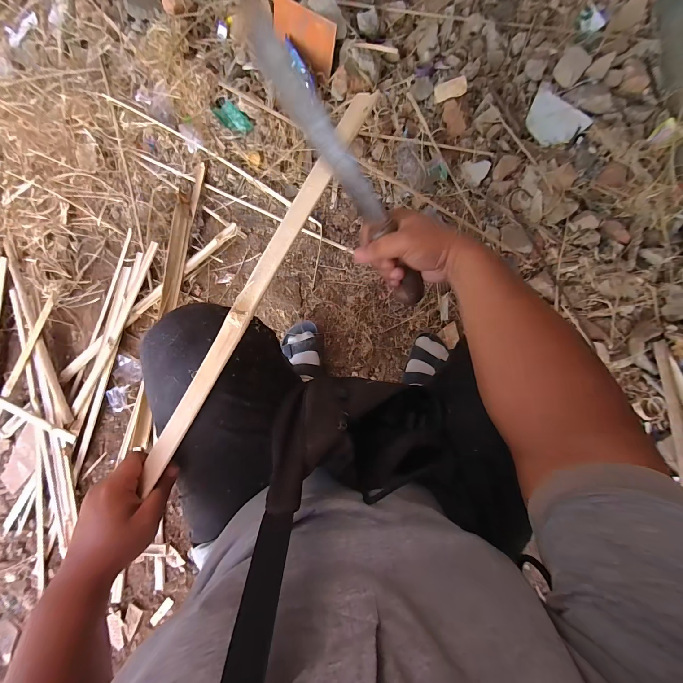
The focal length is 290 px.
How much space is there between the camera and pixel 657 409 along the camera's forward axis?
2.158ft

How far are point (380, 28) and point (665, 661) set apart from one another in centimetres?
125.4

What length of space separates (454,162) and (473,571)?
89.0cm

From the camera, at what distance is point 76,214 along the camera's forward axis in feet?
2.779

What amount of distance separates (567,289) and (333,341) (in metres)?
0.608

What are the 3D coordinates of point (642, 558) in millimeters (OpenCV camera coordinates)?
(185, 133, 179)

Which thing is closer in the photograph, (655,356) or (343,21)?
(655,356)

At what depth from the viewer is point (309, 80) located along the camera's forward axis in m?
0.765

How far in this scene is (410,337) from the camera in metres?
0.774

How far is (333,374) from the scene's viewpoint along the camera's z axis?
2.552ft

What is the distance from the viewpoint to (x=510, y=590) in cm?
19.9

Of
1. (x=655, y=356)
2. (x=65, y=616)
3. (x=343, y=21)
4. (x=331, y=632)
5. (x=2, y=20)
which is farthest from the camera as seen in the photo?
(x=2, y=20)

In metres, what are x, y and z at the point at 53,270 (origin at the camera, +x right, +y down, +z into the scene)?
(-0.835, -0.206, 0.844)

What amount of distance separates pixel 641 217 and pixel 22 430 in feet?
5.764

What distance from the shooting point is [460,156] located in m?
0.803

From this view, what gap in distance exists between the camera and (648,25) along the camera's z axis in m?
0.813

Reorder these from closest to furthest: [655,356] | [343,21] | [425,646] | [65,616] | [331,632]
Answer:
[425,646] → [331,632] → [65,616] → [655,356] → [343,21]

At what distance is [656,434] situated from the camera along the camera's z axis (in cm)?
64.5

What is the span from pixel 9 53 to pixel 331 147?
134.0 cm

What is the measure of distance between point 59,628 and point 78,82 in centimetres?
127.7

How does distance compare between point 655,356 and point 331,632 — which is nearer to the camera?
point 331,632

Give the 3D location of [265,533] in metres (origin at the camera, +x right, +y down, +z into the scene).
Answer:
(-0.056, 0.142, 0.216)
